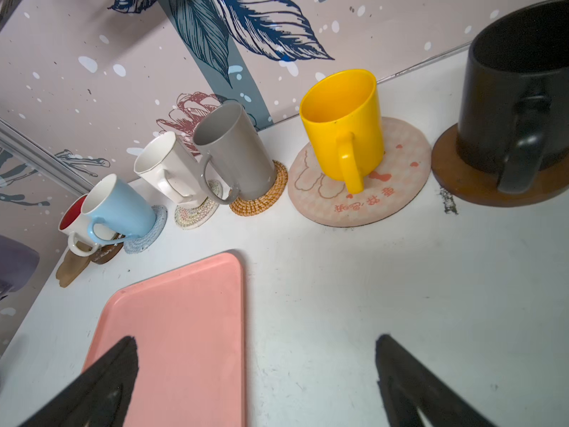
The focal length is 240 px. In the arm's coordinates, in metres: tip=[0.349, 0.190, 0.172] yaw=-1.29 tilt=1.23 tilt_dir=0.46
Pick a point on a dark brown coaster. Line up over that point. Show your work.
Dark brown coaster: at (471, 184)
Going straight down, the gripper lands at: (340, 393)
Offset right in the image ≈ 0.163 m
Offset up in the image ≈ 0.143 m
Image right, in the arm's axes = (cos(yaw), sin(yaw)) = (cos(-1.29), sin(-1.29)) = (0.277, -0.961)
Image up, in the arm's axes = (-sin(yaw), cos(yaw)) = (0.961, 0.277)
Move = offset right × image right + offset up × image up = 0.163 × (0.277, -0.961) + 0.143 × (0.961, 0.277) = (0.183, -0.117) m
Target = tip + move = (0.349, 0.190) + (0.183, -0.117) = (0.532, 0.073) m
Distance to move = √(0.183² + (-0.117)²) = 0.217 m
Lined up before moving (within 0.02 m)? 0.217 ≥ 0.02, so no
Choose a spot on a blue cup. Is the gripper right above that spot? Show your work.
Blue cup: at (116, 206)
Going straight down, the gripper lands at: (340, 393)
Offset right in the image ≈ -0.298 m
Offset up in the image ≈ 0.251 m
Image right, in the arm's axes = (cos(yaw), sin(yaw)) = (cos(-1.29), sin(-1.29)) = (0.277, -0.961)
Image up, in the arm's axes = (-sin(yaw), cos(yaw)) = (0.961, 0.277)
Move = offset right × image right + offset up × image up = -0.298 × (0.277, -0.961) + 0.251 × (0.961, 0.277) = (0.159, 0.356) m
Target = tip + move = (0.349, 0.190) + (0.159, 0.356) = (0.508, 0.546) m
Distance to move = √(0.159² + 0.356²) = 0.390 m
Lined up (within 0.02 m)? 0.390 ≥ 0.02, so no
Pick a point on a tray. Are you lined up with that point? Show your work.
Tray: at (180, 310)
Going straight down, the gripper lands at: (340, 393)
Offset right in the image ≈ -0.196 m
Offset up in the image ≈ 0.099 m
Image right, in the arm's axes = (cos(yaw), sin(yaw)) = (cos(-1.29), sin(-1.29)) = (0.277, -0.961)
Image up, in the arm's axes = (-sin(yaw), cos(yaw)) = (0.961, 0.277)
Move = offset right × image right + offset up × image up = -0.196 × (0.277, -0.961) + 0.099 × (0.961, 0.277) = (0.041, 0.216) m
Target = tip + move = (0.349, 0.190) + (0.041, 0.216) = (0.390, 0.406) m
Distance to move = √(0.041² + 0.216²) = 0.220 m
Lined up (within 0.02 m)? 0.220 ≥ 0.02, so no
